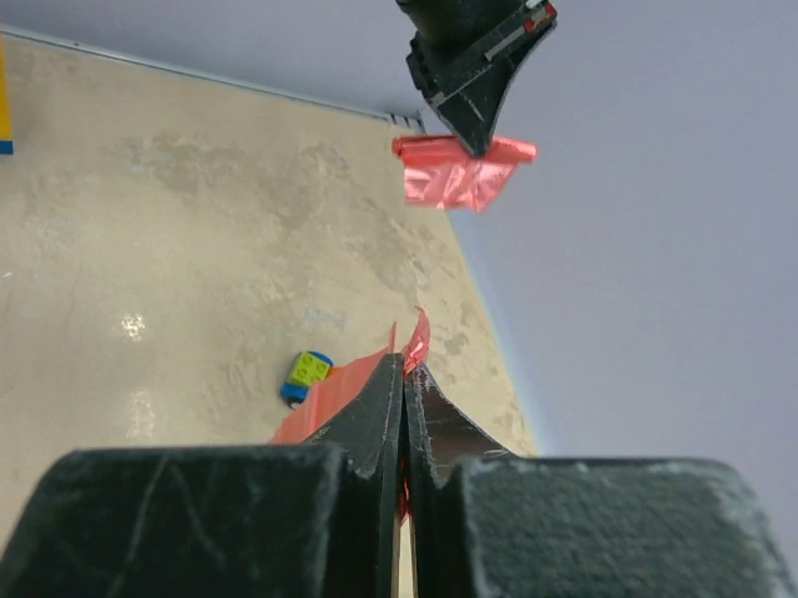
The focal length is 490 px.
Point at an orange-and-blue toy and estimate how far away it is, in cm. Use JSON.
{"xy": [312, 368], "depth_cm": 50.1}
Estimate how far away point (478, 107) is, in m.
0.37
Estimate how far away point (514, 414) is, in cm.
68.2
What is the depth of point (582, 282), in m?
0.66
